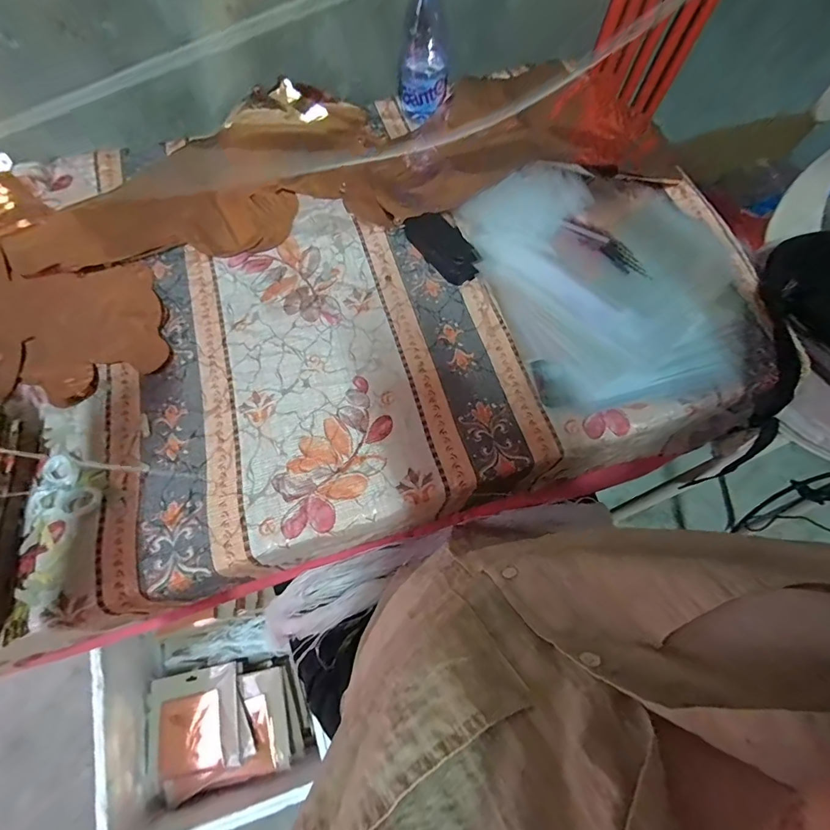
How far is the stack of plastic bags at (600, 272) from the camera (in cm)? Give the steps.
Edges: (541, 162), (662, 398)
True size ≈ 31.8 cm
Apparent size = √((662 - 541)² + (398 - 162)²) = 265 px
Focal length ≈ 410 px
Depth = focal length · true size / apparent size = 410 · 31.8 / 265 = 49.2 cm
